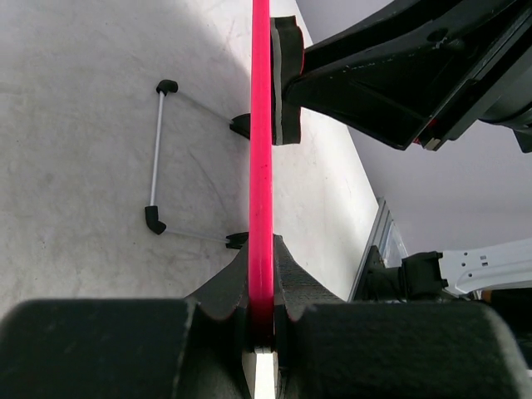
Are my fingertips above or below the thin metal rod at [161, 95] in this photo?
Below.
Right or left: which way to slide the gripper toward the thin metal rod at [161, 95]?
Left.
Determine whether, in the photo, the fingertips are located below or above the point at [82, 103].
Below.
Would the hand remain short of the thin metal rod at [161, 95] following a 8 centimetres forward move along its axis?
yes
